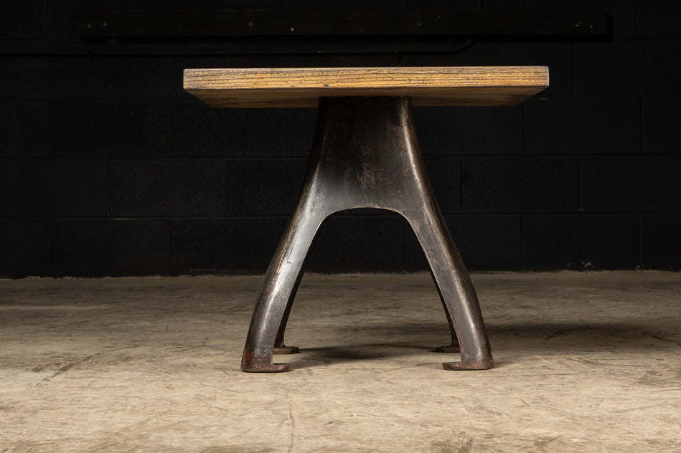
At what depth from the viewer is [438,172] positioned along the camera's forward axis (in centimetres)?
376

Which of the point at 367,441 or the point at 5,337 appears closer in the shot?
the point at 367,441

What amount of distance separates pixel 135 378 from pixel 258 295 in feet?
0.89

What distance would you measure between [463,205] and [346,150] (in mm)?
1953

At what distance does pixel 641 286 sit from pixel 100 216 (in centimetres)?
202

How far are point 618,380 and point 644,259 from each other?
7.06 ft

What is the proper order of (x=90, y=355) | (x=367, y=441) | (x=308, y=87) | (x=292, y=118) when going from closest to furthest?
(x=367, y=441) < (x=308, y=87) < (x=90, y=355) < (x=292, y=118)

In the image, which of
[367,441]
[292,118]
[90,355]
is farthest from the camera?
[292,118]

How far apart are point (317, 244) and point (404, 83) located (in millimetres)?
2185

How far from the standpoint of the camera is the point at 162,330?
2.44 metres

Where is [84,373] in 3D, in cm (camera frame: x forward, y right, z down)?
(188, -49, 28)

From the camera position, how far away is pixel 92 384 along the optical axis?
69.6 inches

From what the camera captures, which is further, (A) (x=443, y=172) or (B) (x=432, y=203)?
(A) (x=443, y=172)

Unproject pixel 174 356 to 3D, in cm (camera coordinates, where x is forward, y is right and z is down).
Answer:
(206, -35, 27)

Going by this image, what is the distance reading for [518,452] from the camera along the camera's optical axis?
1.27 meters

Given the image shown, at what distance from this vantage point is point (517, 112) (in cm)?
376

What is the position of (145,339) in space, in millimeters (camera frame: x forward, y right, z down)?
(2305, -456, 264)

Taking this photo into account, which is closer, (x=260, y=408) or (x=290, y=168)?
(x=260, y=408)

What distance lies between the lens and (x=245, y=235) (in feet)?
12.4

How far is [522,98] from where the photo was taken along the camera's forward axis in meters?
2.00

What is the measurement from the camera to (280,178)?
148 inches

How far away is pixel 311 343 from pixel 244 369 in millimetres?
370

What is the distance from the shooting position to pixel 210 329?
246 centimetres
